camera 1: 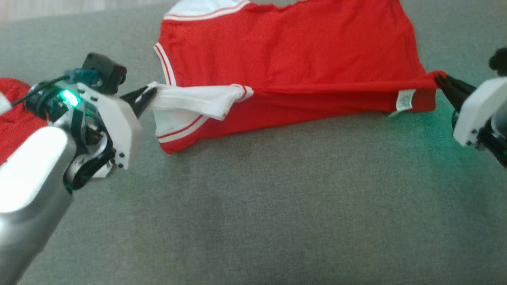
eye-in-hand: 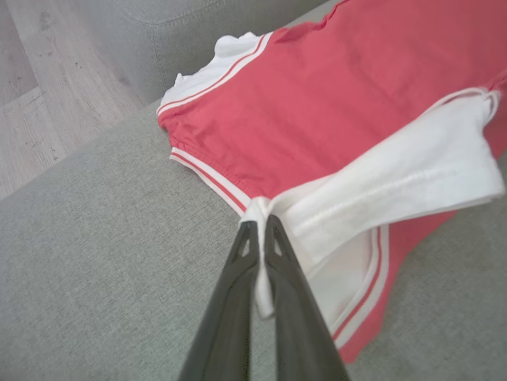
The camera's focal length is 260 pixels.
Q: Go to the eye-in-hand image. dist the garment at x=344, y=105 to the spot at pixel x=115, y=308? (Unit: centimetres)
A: 23.7 cm.
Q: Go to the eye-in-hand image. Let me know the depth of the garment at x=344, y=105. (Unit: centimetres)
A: 22.2 cm.
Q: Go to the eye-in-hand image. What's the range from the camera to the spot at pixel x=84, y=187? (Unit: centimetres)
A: 23.0 cm.
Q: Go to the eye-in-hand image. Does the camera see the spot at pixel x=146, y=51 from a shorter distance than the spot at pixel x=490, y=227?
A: No.
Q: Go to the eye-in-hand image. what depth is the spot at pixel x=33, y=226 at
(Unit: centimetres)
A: 21.9 cm.
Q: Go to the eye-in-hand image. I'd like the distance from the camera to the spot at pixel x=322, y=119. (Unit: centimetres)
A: 21.7 cm.
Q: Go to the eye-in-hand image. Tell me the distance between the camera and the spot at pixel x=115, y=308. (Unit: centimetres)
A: 17.4 cm.
